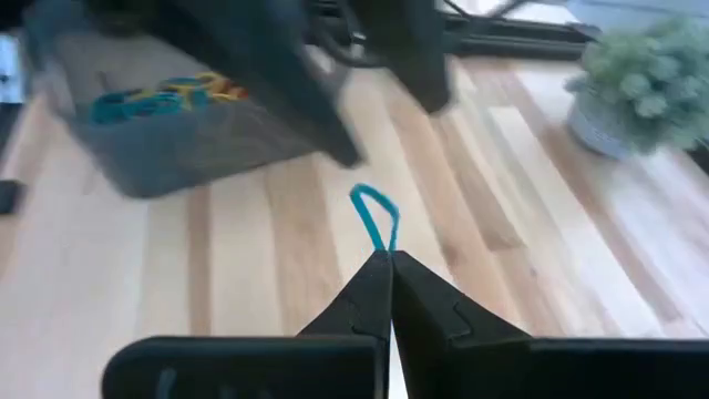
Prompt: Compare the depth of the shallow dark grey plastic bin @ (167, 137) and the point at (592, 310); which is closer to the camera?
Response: The shallow dark grey plastic bin @ (167, 137) is closer to the camera.

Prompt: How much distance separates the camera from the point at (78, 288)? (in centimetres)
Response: It's about 22.3 centimetres away.

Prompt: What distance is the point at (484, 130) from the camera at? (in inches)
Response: Estimated at 15.9 inches.

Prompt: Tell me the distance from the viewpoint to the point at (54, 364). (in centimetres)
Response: Somewhere near 19.8 centimetres.

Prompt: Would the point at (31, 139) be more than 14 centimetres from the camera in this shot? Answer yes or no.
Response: yes

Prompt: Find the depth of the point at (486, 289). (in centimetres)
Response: About 28.5 centimetres from the camera.

